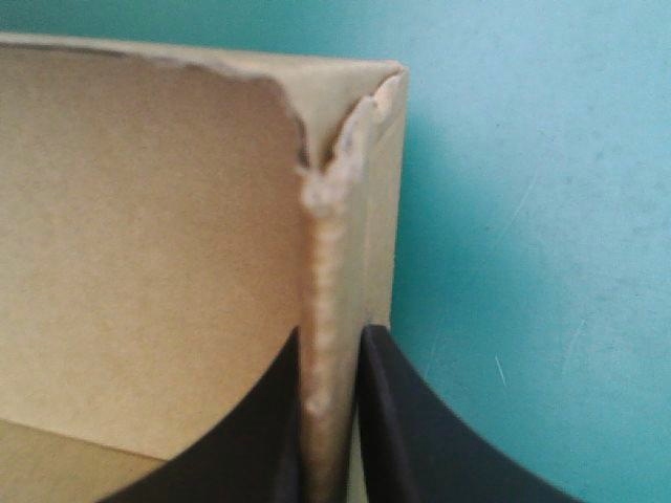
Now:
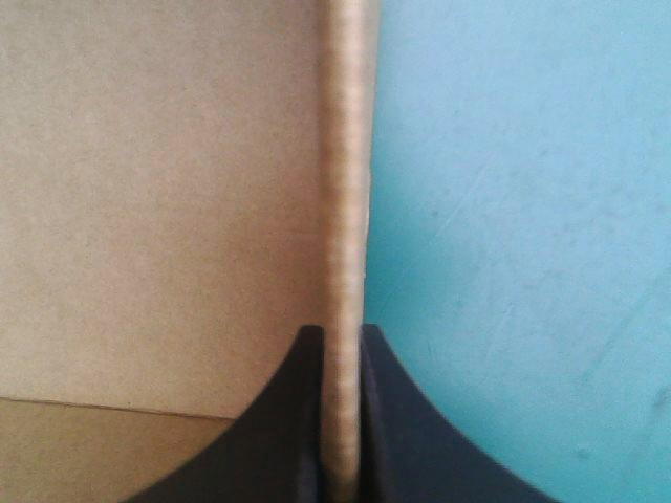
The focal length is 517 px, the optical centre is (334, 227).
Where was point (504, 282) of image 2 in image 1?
[572, 294]
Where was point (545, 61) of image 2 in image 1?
[588, 59]
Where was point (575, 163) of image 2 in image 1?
[636, 162]
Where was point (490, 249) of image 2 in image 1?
[551, 261]
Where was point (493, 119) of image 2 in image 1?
[538, 127]
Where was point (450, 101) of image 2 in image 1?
[490, 114]
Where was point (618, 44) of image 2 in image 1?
out of view
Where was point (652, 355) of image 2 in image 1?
out of view
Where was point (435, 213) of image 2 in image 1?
[488, 228]
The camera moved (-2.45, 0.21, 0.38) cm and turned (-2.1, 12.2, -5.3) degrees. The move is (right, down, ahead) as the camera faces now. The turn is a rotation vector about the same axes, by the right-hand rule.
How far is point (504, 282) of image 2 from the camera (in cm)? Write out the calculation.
Same point in image 1: (572, 294)
Lens distortion: small
With the camera's turn undone = (572, 294) rotated by (2.1, -12.2, 5.3) degrees = (443, 286)
Shift in x = 443 − 504 = -61 px
Pixels from centre = 443 − 334 = 109 px
Depth = (focal length × move right − pixels from centre × move ahead) / shift = (517 × (-2.45) − 109 × 0.38) / (-61) = (-1266.65 − 41.42) / (-61) = -1308.07 / (-61) = 21.4 cm
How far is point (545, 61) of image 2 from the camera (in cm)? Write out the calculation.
Same point in image 1: (588, 59)
Lens distortion: small
With the camera's turn undone = (588, 59) rotated by (2.1, -12.2, 5.3) degrees = (479, 70)
Shift in x = 479 − 545 = -66 px
Pixels from centre = 479 − 334 = 145 px
Depth = (focal length × move right − pixels from centre × move ahead) / shift = (517 × (-2.45) − 145 × 0.38) / (-66) = (-1266.65 − 55.1) / (-66) = -1321.75 / (-66) = 20.0 cm
